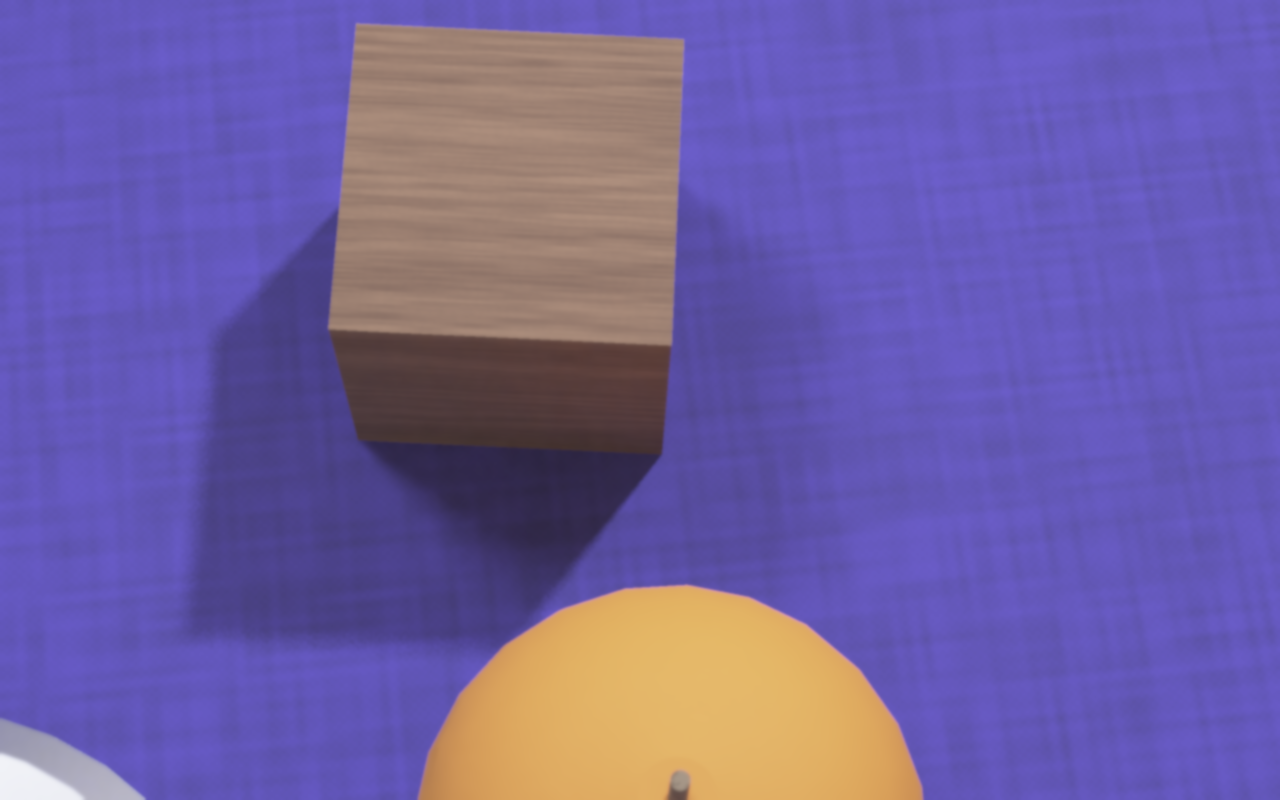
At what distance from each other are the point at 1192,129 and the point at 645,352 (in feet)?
0.38

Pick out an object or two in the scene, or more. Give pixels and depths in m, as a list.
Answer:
- block (508, 238): 0.352 m

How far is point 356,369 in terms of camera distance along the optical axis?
361 mm

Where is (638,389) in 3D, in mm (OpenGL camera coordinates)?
(0, 2, -364)

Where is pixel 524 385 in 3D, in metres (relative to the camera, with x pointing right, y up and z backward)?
(-0.017, 0.002, -0.364)

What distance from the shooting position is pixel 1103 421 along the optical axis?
394 mm

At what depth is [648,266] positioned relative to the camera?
13.80 inches

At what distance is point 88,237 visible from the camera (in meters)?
0.40

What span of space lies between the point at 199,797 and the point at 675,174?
0.377 ft

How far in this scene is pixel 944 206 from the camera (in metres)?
0.41

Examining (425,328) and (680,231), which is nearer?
(425,328)

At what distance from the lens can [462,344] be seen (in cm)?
35.0

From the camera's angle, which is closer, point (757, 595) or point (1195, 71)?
point (757, 595)

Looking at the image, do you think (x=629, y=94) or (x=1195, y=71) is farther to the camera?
(x=1195, y=71)

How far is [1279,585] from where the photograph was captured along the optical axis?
1.265ft

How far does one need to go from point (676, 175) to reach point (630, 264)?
1.5 cm

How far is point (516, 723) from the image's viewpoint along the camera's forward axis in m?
0.32

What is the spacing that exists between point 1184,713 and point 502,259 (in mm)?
124
